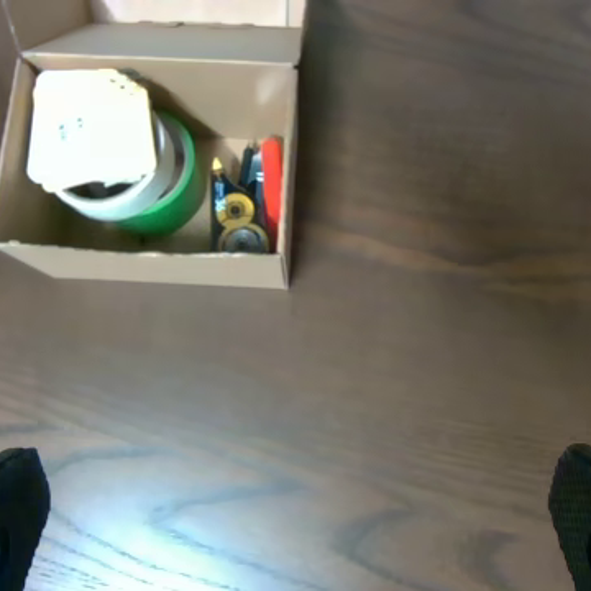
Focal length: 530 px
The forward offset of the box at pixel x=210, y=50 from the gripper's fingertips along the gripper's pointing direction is 35.4 centimeters.
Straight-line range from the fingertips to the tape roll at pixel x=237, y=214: 32.9 centimeters.
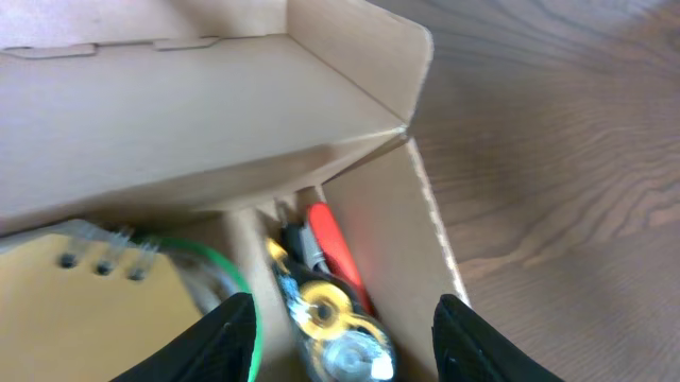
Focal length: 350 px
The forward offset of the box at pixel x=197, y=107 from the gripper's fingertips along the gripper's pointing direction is 6.9 centimeters.
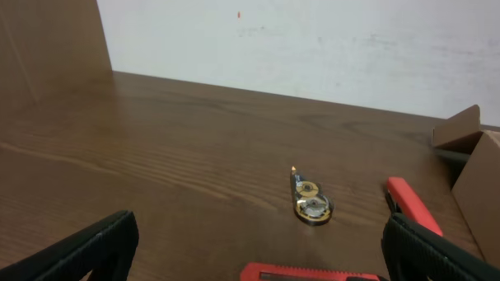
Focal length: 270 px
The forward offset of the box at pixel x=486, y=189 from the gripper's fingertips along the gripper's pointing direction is 17.2 centimeters.
